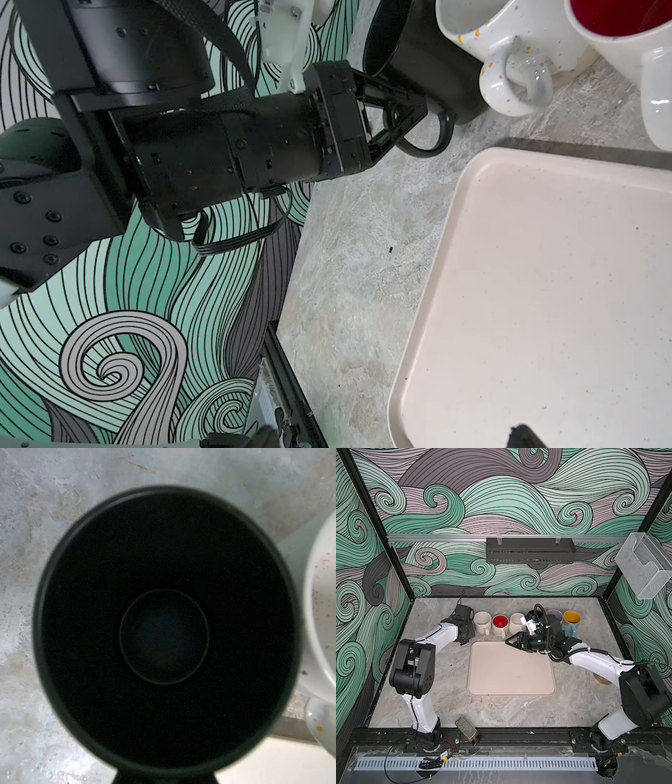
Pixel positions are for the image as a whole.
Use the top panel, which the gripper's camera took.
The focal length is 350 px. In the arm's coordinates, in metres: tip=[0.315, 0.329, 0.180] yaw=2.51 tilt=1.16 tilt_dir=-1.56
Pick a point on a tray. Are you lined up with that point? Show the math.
Tray: pixel (634, 314)
Spot straight below the gripper: (640, 411)
Gap right in the image ≈ 0.009 m
Gap up in the image ≈ 0.047 m
Image right, in the arm's axes = (cos(yaw), sin(yaw)) = (cos(2.51), sin(2.51)) = (-0.807, 0.590)
Image up, in the arm's axes = (-sin(yaw), cos(yaw)) = (-0.590, -0.807)
Move = gap right × image right + gap up × image up = 0.009 × (-0.807, 0.590) + 0.047 × (-0.590, -0.807) = (-0.035, -0.033) m
Target = tip + move = (0.315, 0.329) + (-0.035, -0.033) = (0.280, 0.296) m
Distance to move = √((-0.035)² + (-0.033)²) = 0.048 m
Lined up (within 0.02 m)? 0.048 ≥ 0.02, so no
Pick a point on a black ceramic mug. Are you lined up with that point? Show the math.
Black ceramic mug: pixel (416, 64)
Spot straight below the gripper: (640, 411)
Gap right in the image ≈ -0.063 m
Gap up in the image ≈ 0.222 m
Image right, in the arm's axes = (cos(yaw), sin(yaw)) = (cos(2.51), sin(2.51)) = (-0.807, 0.590)
Image up, in the arm's axes = (-sin(yaw), cos(yaw)) = (-0.590, -0.807)
Move = gap right × image right + gap up × image up = -0.063 × (-0.807, 0.590) + 0.222 × (-0.590, -0.807) = (-0.080, -0.216) m
Target = tip + move = (0.315, 0.329) + (-0.080, -0.216) = (0.235, 0.113) m
Distance to move = √((-0.080)² + (-0.216)²) = 0.230 m
Lined up (within 0.02 m)? 0.230 ≥ 0.02, so no
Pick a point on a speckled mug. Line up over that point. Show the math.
Speckled mug: pixel (499, 15)
Spot straight below the gripper: (640, 411)
Gap right in the image ≈ 0.010 m (as if seen from straight overhead; perspective puts the point's pixel left of the landing spot)
Gap up in the image ≈ 0.189 m
Image right, in the arm's axes = (cos(yaw), sin(yaw)) = (cos(2.51), sin(2.51)) = (-0.807, 0.590)
Image up, in the arm's axes = (-sin(yaw), cos(yaw)) = (-0.590, -0.807)
Move = gap right × image right + gap up × image up = 0.010 × (-0.807, 0.590) + 0.189 × (-0.590, -0.807) = (-0.120, -0.147) m
Target = tip + move = (0.315, 0.329) + (-0.120, -0.147) = (0.195, 0.182) m
Distance to move = √((-0.120)² + (-0.147)²) = 0.190 m
Lined up before moving (within 0.02 m)? 0.190 ≥ 0.02, so no
